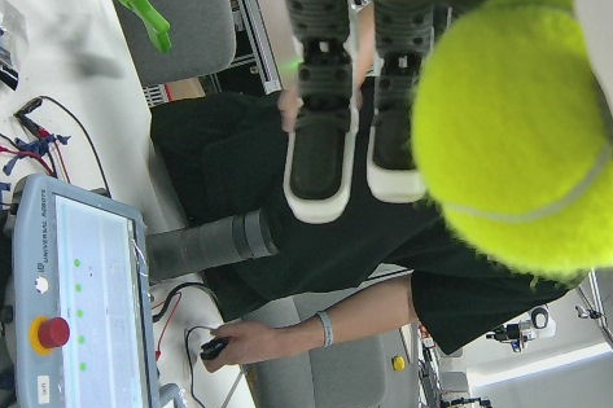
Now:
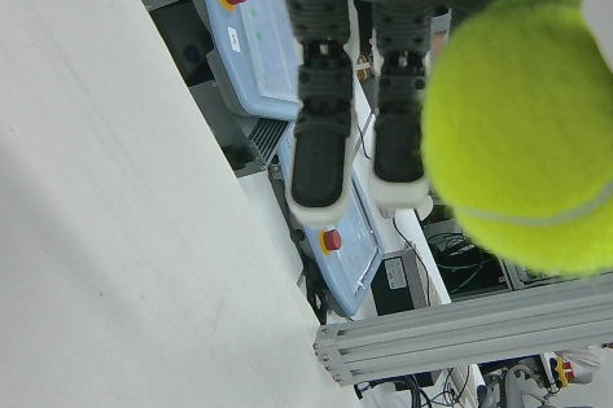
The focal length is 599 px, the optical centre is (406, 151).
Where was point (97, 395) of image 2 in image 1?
out of view
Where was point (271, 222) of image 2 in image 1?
out of view
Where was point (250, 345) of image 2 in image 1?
out of view
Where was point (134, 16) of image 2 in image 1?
out of view
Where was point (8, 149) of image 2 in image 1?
out of view
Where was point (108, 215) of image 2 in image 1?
out of view
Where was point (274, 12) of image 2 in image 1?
[111, 327]
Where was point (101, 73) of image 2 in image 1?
out of view
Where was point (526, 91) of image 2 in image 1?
moved
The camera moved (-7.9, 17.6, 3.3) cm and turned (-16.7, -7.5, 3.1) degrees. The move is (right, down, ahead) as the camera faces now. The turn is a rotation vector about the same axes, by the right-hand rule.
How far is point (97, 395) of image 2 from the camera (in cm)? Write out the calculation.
Match in image 1: out of view, so can't triangulate
Depth ≈ 37.2 cm
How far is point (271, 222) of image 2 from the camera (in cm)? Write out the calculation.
Match in image 1: out of view, so can't triangulate
Depth ≈ 76.5 cm
